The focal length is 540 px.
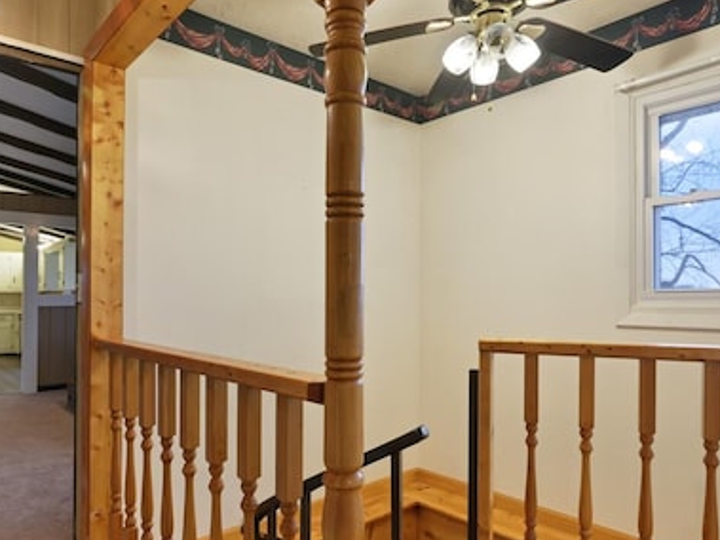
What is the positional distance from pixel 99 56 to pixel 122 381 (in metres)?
1.18

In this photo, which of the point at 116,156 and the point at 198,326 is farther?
the point at 198,326

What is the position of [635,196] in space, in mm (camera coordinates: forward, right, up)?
(2702, 1341, 344)

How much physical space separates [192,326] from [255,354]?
0.39 m

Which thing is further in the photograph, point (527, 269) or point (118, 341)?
point (527, 269)

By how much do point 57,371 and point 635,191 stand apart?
6.81 metres

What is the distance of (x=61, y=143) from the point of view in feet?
15.3

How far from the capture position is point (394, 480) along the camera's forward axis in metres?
1.26

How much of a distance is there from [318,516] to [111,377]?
136cm

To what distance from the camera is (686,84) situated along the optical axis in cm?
259

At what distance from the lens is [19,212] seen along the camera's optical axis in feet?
21.5

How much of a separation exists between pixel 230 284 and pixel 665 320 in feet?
6.92

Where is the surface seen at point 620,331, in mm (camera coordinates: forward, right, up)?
(2698, 1298, -317)

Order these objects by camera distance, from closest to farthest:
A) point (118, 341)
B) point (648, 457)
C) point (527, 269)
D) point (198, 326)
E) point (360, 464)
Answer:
point (360, 464) → point (648, 457) → point (118, 341) → point (198, 326) → point (527, 269)

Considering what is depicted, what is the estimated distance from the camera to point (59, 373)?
6.77m

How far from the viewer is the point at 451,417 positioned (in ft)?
11.1

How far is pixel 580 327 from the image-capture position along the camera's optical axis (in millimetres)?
2838

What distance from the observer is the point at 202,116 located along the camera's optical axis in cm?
268

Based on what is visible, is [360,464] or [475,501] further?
[475,501]

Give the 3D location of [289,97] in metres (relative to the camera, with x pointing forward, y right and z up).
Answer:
(3.04, -0.38, 0.92)

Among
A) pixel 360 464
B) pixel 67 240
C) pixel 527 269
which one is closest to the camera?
pixel 360 464

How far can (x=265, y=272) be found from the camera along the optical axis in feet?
9.36

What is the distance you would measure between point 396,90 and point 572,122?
45.2 inches
